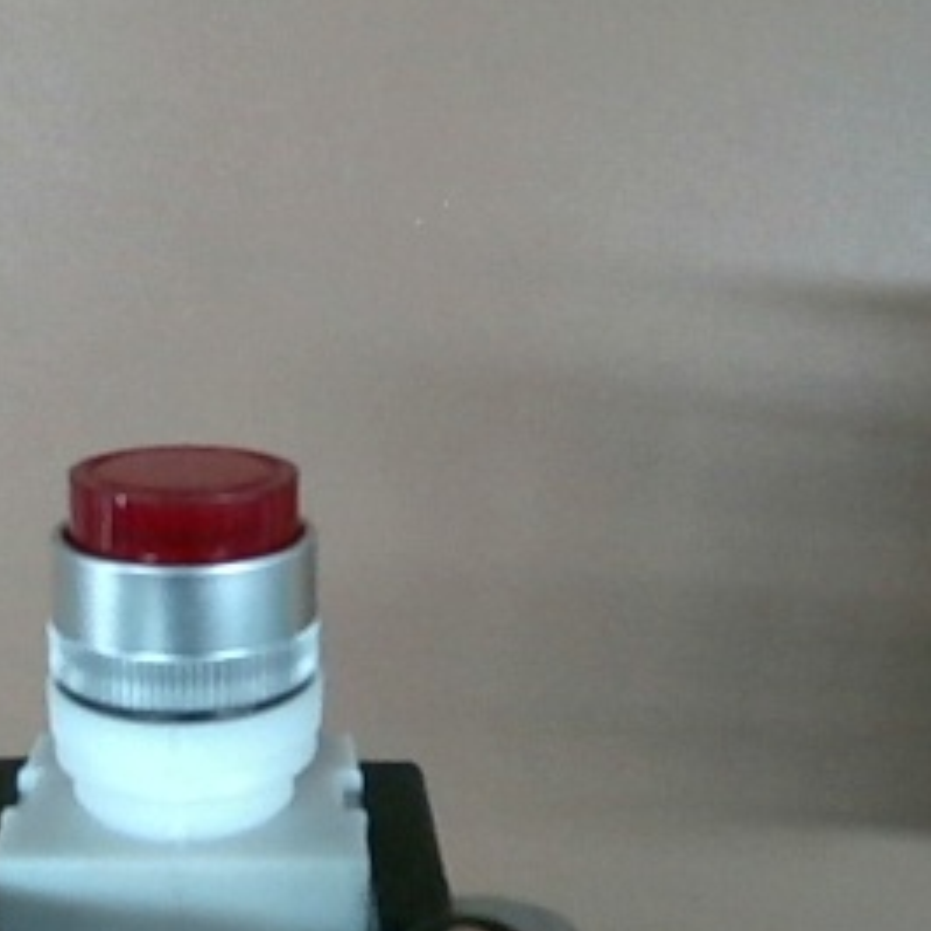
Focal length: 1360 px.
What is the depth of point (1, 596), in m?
0.412
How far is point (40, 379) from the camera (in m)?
0.406
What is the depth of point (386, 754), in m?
0.421
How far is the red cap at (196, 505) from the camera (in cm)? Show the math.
True size ≈ 2.3 cm
Opposite edges: (68, 505), (299, 505)
Apparent size = 299 − 68 = 231 px
Depth = focal length × true size / apparent size = 1360 × 2.3 / 231 = 13.5 cm
